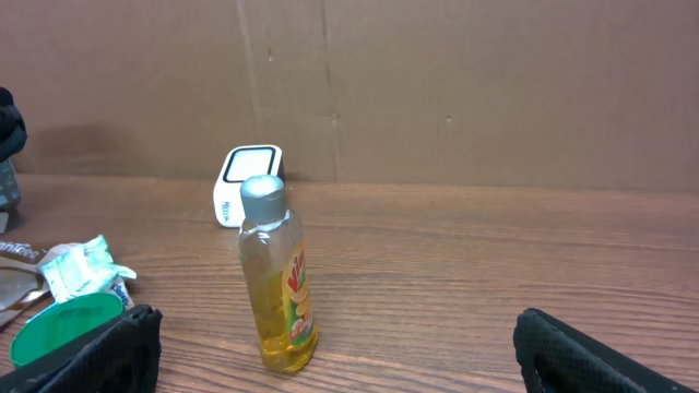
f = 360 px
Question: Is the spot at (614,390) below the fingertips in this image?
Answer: Yes.

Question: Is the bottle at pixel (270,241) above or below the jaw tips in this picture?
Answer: Above.

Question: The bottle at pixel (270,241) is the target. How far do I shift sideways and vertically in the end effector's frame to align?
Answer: Left: 54mm, then down: 62mm.

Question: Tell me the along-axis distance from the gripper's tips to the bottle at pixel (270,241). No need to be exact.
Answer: About 141mm.

